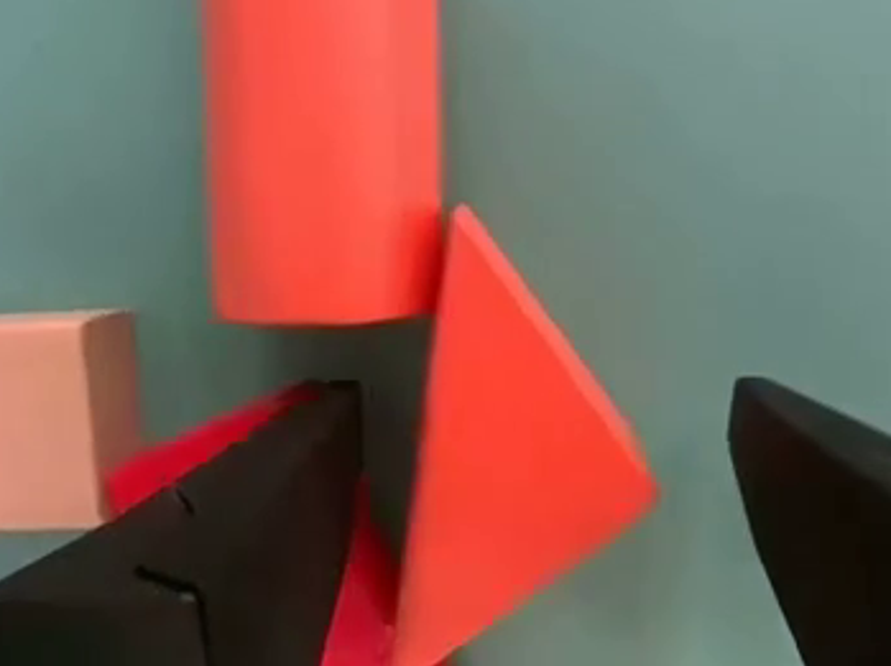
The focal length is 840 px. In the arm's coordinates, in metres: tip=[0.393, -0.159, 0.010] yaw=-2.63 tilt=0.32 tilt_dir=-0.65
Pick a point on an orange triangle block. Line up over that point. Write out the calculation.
Orange triangle block: at (506, 442)
Spot straight below the gripper: (568, 423)
Error right in the picture ≈ -0.007 m
Error up in the picture ≈ 0.000 m
Picture right, in the arm's axes = (cos(yaw), sin(yaw)) = (cos(-2.63), sin(-2.63)) = (-0.872, -0.490)
Picture up, in the arm's axes = (-sin(yaw), cos(yaw)) = (0.490, -0.872)
Move = error right · picture right + error up · picture up = -0.007 · (-0.872, -0.490) + 0.000 · (0.490, -0.872) = (0.006, 0.003) m
New position = tip + move = (0.393, -0.159) + (0.006, 0.003) = (0.399, -0.156) m
Distance to move = √(0.006² + 0.003²) = 0.007 m
Lined up before moving (within 0.02 m)? 0.007 < 0.02, so yes
